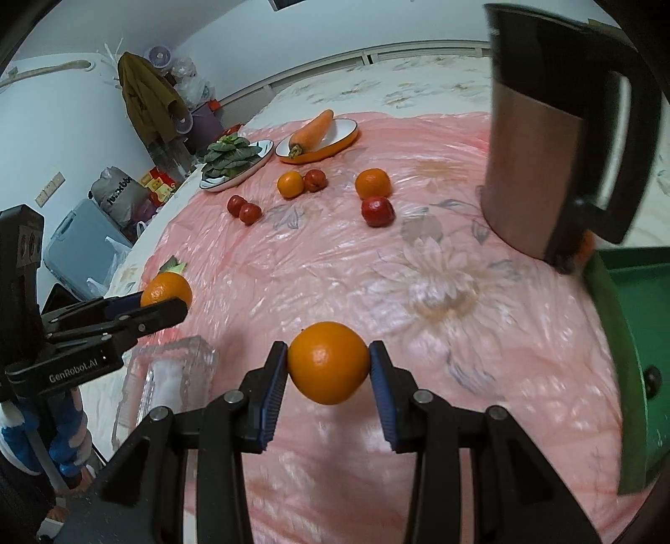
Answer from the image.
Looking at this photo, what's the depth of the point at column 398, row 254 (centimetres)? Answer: 23.5 centimetres.
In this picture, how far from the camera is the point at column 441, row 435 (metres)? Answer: 0.058 metres.
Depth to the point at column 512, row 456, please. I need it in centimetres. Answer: 4.6 centimetres.
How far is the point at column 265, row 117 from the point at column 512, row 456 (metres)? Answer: 1.022 metres.
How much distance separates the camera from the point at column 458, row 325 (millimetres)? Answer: 176 millimetres.
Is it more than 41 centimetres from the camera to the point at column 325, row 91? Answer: Yep.
